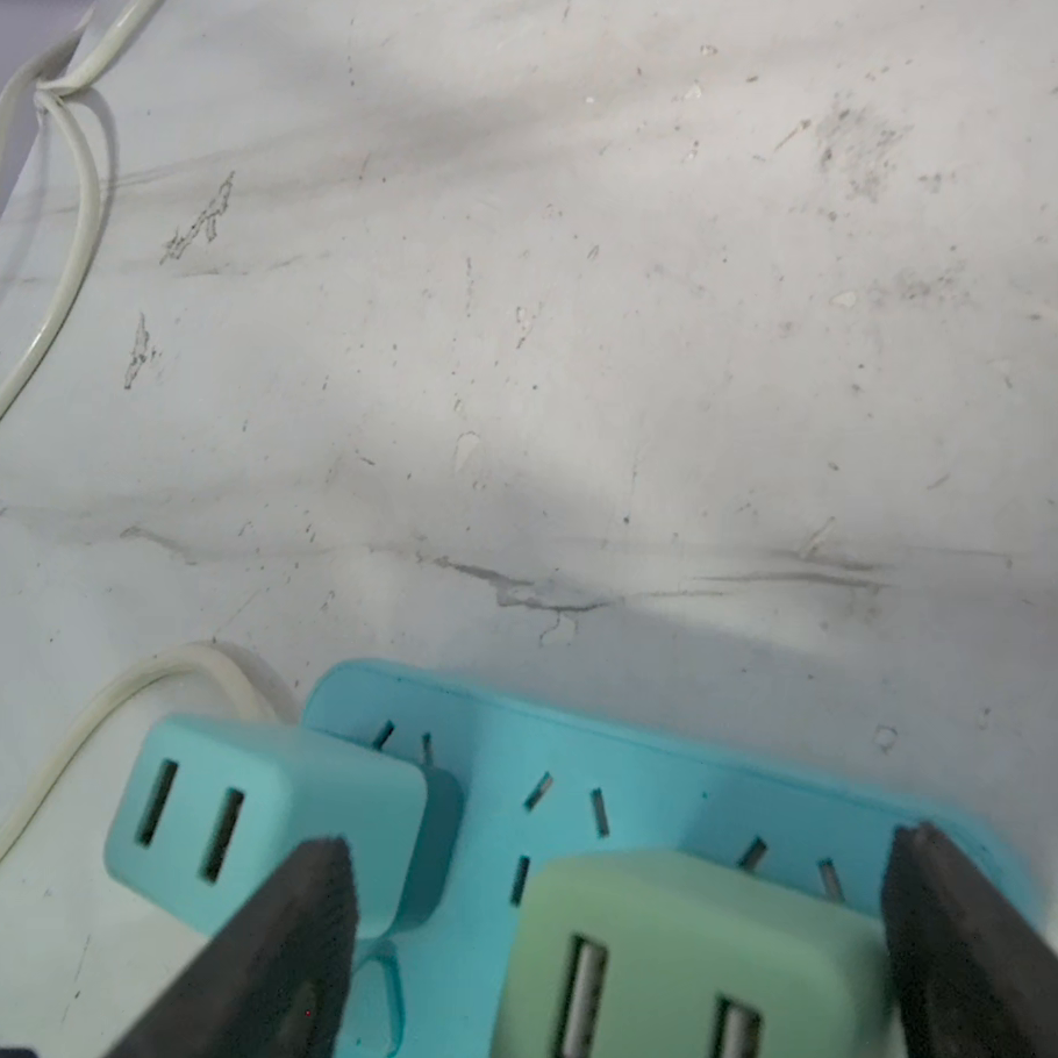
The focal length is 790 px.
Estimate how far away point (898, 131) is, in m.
0.17
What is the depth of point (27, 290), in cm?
37.0
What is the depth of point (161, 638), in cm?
26.7
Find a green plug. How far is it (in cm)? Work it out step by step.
Location: (695, 1008)
Endpoints: (501, 998), (891, 998)
Size in the image = 891 - 501 = 390 px
Actual size ≈ 4.3 cm
Depth = focal length · actual size / size in the image = 790 · 4.3 / 390 = 8.7 cm
